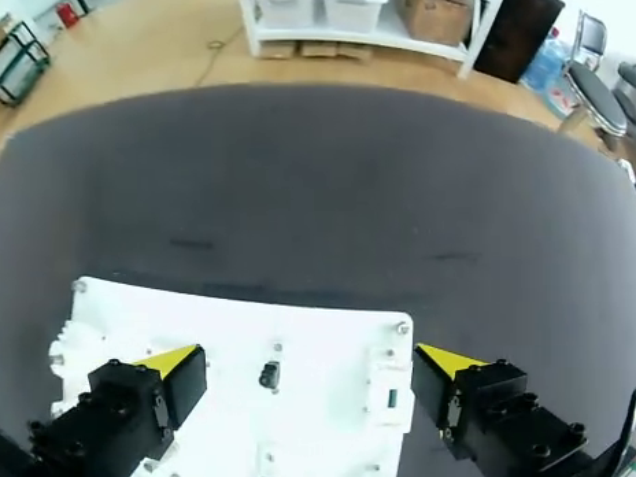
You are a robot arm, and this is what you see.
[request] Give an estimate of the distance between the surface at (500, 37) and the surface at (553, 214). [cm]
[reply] The distance is about 130.6 cm.
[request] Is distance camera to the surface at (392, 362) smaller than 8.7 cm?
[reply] no
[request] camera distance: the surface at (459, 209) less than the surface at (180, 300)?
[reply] no
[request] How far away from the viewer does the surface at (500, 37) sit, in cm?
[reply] Around 91.4 cm.
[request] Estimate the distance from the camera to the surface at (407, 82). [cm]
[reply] It's 114.5 cm away.
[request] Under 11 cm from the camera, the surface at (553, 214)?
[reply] no
